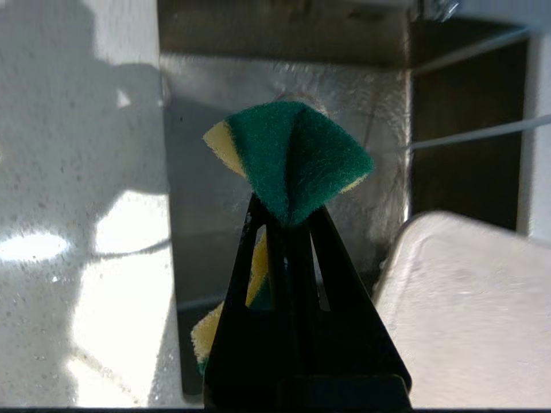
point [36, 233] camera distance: 29.2 cm.
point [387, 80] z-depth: 71.1 cm.
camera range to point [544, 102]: 57.8 cm.
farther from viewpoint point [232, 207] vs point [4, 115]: Point [232, 207].
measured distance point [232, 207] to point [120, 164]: 28.7 cm.
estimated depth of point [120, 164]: 31.7 cm.
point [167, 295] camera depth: 34.1 cm.
